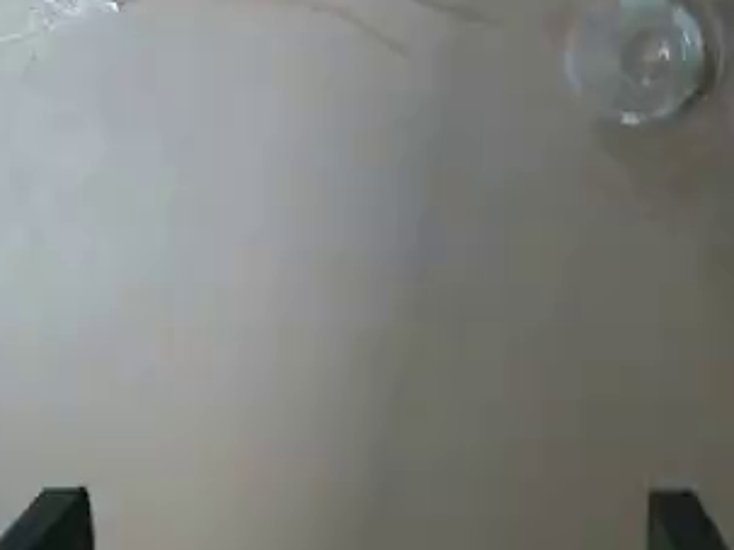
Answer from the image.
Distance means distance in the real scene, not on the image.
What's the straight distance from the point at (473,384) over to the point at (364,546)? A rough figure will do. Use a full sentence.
The real-world distance between the point at (473,384) and the point at (364,546) is approximately 15 centimetres.

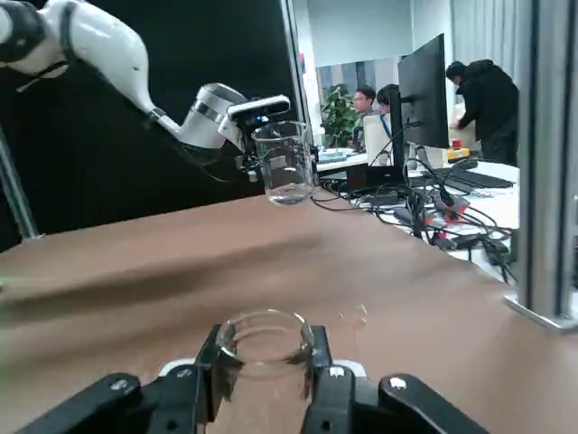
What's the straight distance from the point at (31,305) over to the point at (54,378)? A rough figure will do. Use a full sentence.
The real-world distance between the point at (31,305) and the point at (54,378) is approximately 34 centimetres.

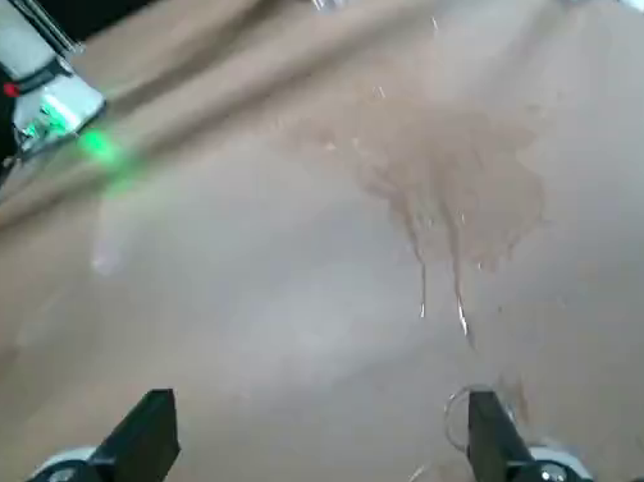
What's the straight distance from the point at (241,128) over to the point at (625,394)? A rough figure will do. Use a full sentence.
The real-world distance between the point at (241,128) and the point at (625,394) is approximately 70 centimetres.

